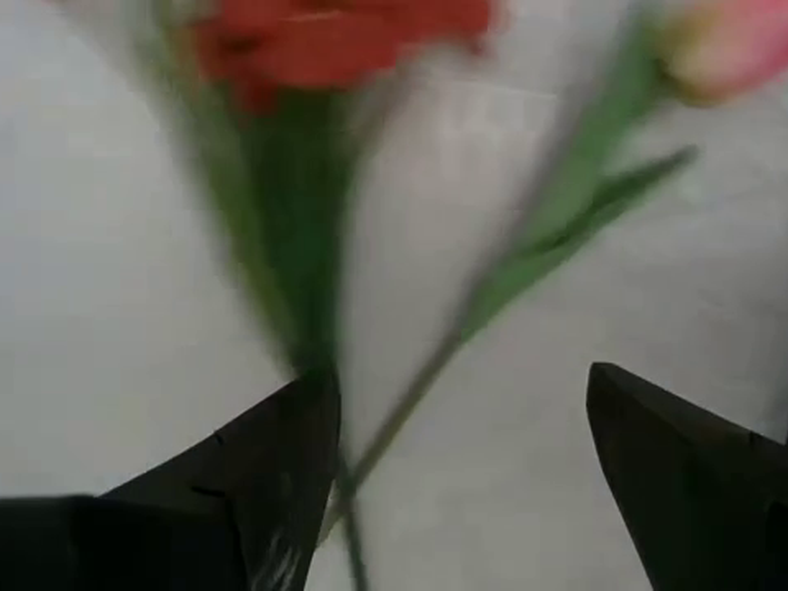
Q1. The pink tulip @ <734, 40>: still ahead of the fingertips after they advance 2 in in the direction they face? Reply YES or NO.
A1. YES

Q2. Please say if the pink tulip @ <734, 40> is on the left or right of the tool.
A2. Right

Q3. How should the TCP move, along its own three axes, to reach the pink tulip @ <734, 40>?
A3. Right by 3.3 in / up by 2.9 in / forward by 3.0 in

